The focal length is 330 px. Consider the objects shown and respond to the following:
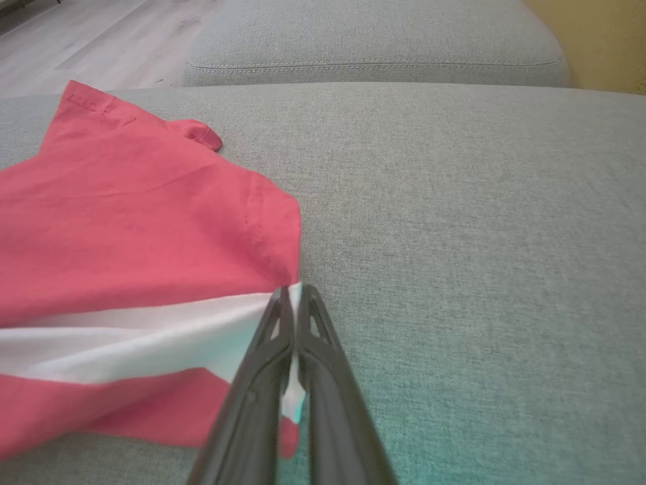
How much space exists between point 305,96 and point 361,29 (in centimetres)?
24.5

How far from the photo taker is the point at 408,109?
0.272 metres

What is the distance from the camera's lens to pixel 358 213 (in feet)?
0.598

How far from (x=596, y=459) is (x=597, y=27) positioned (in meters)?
0.555

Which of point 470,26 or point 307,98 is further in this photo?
point 470,26

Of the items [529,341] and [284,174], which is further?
[284,174]

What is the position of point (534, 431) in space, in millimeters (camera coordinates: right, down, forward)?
(75, 67, 117)

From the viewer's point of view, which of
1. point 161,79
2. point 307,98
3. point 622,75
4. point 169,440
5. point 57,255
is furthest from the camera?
point 161,79

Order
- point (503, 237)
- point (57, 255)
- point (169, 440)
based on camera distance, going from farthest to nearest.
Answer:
1. point (503, 237)
2. point (57, 255)
3. point (169, 440)

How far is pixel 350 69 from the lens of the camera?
450mm

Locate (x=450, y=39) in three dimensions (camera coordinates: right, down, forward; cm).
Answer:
(16.1, -25.8, 45.5)

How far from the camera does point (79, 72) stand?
4.349ft

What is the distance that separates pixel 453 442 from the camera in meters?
0.114

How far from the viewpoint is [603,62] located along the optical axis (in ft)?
1.475

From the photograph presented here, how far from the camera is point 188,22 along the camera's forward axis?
66.60 inches

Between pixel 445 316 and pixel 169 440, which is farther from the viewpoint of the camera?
pixel 445 316

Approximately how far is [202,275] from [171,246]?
24 millimetres

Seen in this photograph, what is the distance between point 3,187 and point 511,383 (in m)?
0.241

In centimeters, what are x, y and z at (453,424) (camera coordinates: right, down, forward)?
(4.7, 6.5, 11.8)

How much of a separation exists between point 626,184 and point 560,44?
388mm

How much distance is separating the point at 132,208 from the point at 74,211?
2.7 centimetres

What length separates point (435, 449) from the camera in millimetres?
113

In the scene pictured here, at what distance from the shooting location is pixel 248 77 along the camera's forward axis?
457 millimetres
